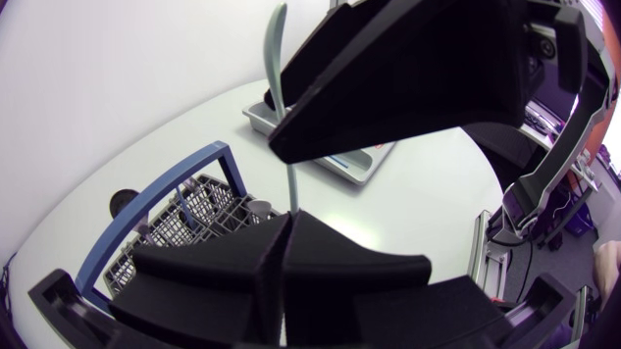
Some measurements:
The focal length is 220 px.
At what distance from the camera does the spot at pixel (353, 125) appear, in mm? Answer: 61 mm
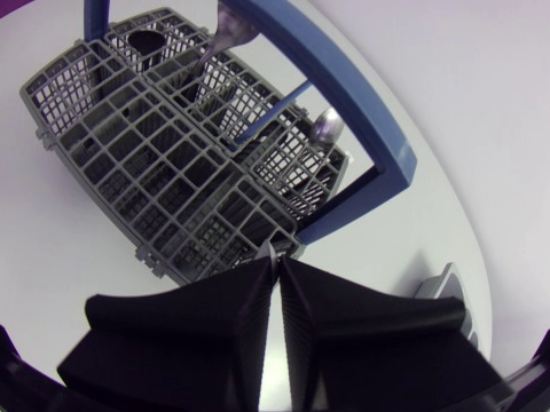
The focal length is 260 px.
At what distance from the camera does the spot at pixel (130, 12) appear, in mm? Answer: 283 mm
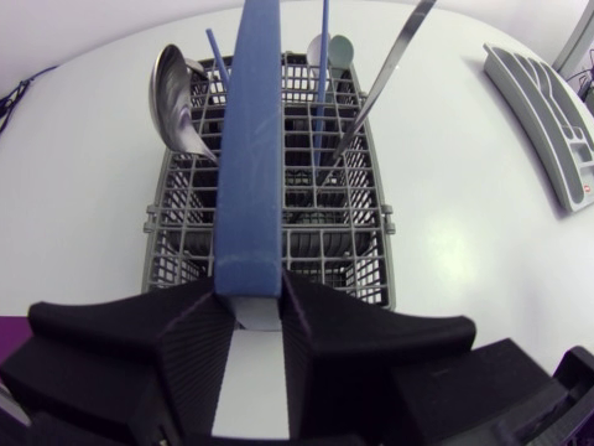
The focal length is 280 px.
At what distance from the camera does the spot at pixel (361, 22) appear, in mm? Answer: 447 mm
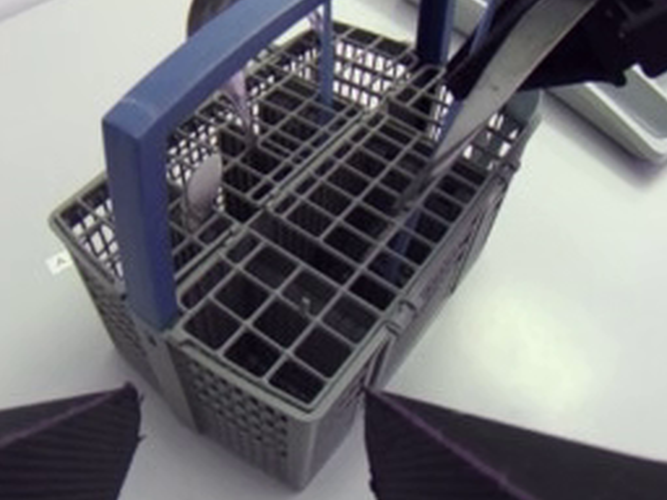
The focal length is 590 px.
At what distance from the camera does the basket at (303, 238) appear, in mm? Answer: 245 mm
